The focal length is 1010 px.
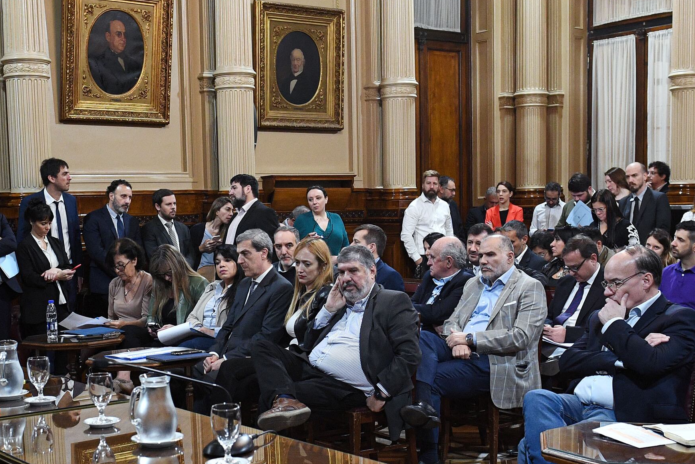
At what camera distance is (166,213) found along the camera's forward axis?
26.2ft

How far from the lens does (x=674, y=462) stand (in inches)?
116

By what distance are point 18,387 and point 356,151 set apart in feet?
24.6

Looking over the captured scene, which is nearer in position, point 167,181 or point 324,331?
point 324,331

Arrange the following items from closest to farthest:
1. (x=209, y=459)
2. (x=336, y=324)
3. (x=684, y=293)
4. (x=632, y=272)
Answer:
(x=209, y=459), (x=632, y=272), (x=336, y=324), (x=684, y=293)

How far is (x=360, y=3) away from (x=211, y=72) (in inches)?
79.0

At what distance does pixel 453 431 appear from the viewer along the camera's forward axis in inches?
250

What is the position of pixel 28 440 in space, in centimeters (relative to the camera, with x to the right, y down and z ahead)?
(-97, 63, 301)

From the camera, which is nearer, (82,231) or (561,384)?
(561,384)

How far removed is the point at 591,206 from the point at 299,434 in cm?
503

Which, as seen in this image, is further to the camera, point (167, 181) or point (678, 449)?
point (167, 181)

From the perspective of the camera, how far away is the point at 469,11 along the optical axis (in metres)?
12.7

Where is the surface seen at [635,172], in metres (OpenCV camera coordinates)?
(2.59, -0.53, 9.19)

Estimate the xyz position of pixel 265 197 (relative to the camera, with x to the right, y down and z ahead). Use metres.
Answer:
(-0.82, -0.33, 10.04)

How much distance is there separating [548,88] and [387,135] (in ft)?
9.01

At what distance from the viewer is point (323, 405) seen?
4.98 m

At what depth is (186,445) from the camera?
2931 millimetres

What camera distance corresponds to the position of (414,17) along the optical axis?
1221cm

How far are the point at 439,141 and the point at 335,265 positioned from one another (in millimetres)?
7492

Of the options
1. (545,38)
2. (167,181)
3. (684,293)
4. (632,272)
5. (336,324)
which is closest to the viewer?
(632,272)

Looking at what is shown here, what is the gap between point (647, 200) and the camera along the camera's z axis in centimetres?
900

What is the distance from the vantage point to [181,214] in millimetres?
9665

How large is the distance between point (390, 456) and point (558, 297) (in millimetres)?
1388
